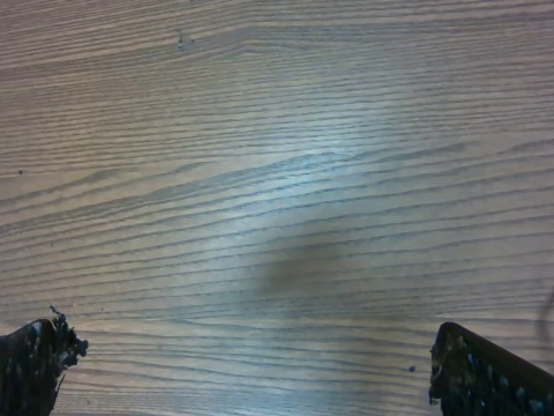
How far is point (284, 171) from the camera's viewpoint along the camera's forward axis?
0.917ft

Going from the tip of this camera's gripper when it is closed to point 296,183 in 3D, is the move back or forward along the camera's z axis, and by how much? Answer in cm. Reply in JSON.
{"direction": "forward", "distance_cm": 18.4}

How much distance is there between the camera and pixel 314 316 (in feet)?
0.902

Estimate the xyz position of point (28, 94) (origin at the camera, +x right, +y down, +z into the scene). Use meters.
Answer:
(-0.208, -0.095, 0.298)

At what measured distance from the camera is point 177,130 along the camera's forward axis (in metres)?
0.287

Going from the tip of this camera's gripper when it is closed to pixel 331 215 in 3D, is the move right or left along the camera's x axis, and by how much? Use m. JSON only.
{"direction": "right", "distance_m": 0.046}

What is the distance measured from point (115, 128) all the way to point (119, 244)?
0.092m

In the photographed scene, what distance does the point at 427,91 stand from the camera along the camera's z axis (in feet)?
0.898

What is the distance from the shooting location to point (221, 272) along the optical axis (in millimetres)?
281

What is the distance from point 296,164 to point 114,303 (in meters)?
0.177

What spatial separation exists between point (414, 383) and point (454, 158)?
6.29 inches

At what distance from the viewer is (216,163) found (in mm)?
284

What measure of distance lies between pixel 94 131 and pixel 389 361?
285 mm

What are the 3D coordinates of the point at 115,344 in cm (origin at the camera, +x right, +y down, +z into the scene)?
(-12.6, 10.7, 28.5)

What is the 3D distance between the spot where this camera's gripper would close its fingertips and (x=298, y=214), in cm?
18.7

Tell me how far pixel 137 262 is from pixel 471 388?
253mm

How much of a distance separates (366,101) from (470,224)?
0.373ft

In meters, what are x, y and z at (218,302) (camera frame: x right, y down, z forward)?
(-0.044, 0.071, 0.280)

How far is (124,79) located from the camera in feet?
0.957

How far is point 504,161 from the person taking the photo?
26.8 cm

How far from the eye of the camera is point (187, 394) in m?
0.280

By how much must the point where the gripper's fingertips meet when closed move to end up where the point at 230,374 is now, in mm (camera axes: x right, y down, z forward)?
(-29, 90, 184)
